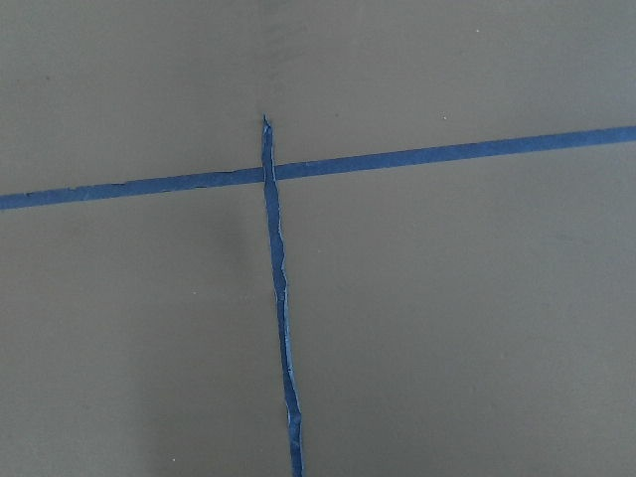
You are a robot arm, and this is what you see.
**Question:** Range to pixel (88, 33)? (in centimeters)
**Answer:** about 31.3 centimeters

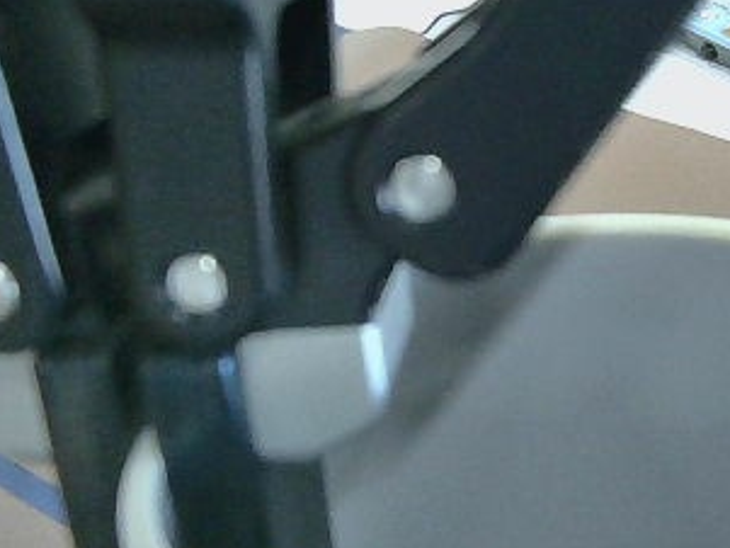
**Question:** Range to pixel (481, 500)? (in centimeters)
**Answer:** about 14.4 centimeters

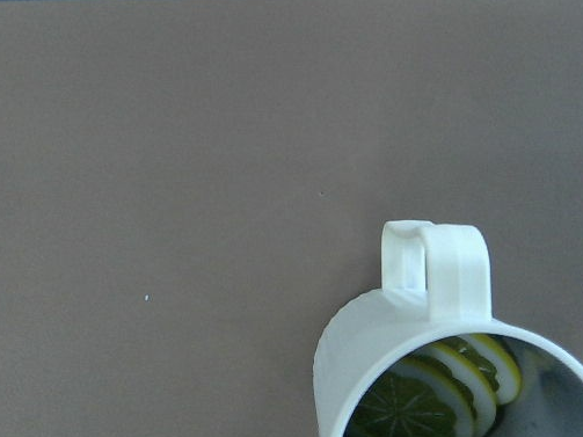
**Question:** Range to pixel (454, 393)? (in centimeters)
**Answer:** about 21.0 centimeters

